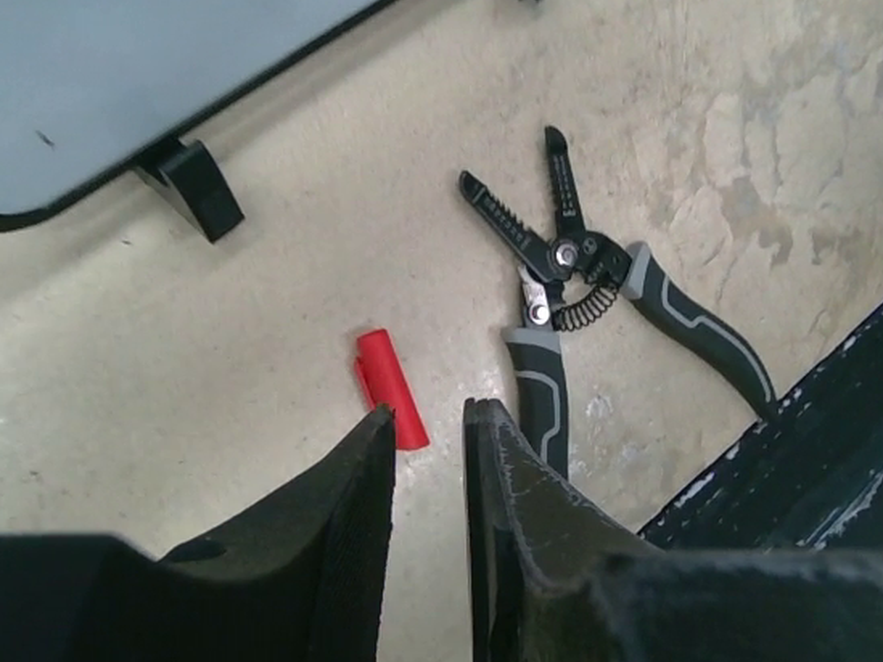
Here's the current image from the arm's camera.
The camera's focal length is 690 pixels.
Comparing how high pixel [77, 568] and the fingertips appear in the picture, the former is lower.
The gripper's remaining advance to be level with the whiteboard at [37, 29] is 5.0 centimetres.
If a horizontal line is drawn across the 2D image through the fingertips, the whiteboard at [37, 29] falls above it.
